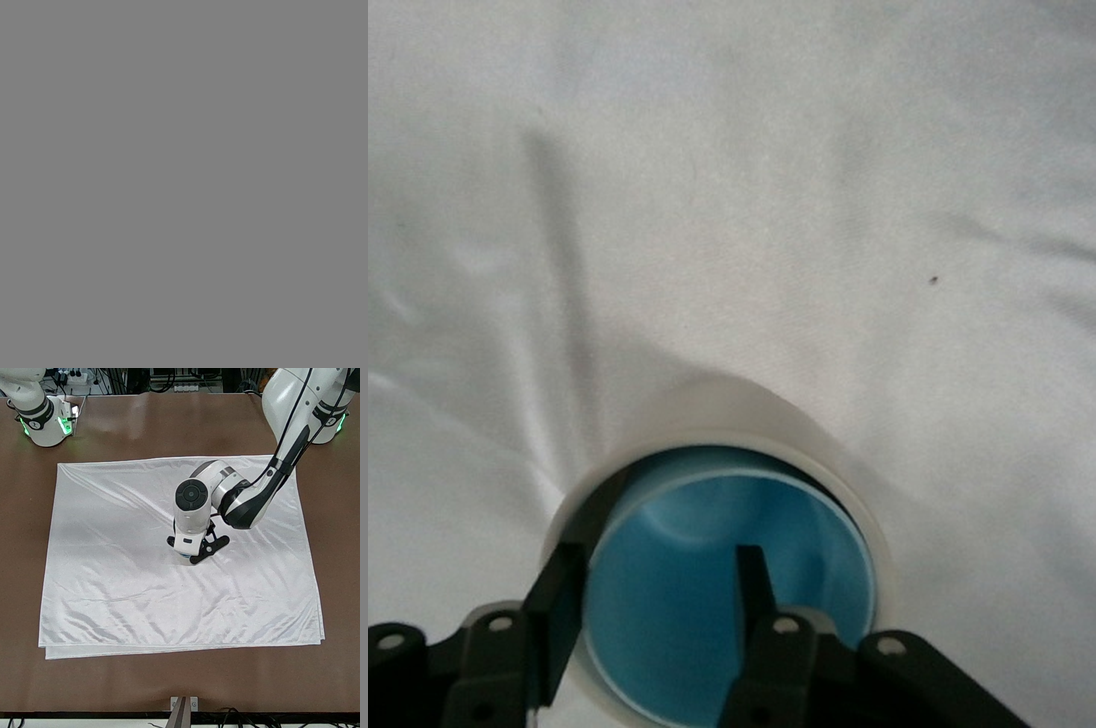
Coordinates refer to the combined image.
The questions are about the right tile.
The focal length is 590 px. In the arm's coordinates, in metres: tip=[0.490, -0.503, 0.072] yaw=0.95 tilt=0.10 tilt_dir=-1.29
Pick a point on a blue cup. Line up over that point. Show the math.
Blue cup: at (705, 607)
Where the gripper would land: (676, 508)
Offset right in the picture ≈ 0.012 m
Offset up in the picture ≈ -0.023 m
Picture right, in the arm's axes = (cos(yaw), sin(yaw)) = (cos(0.95), sin(0.95)) = (0.582, 0.813)
Picture up, in the arm's axes = (-sin(yaw), cos(yaw)) = (-0.813, 0.582)
Move = offset right · picture right + offset up · picture up = 0.012 · (0.582, 0.813) + (-0.023) · (-0.813, 0.582) = (0.026, -0.004) m
New position = tip + move = (0.490, -0.503) + (0.026, -0.004) = (0.516, -0.507) m
Distance to move = √(0.026² + (-0.004)²) = 0.026 m
Lined up before the move (within 0.02 m)? 0.026 ≥ 0.02, so no
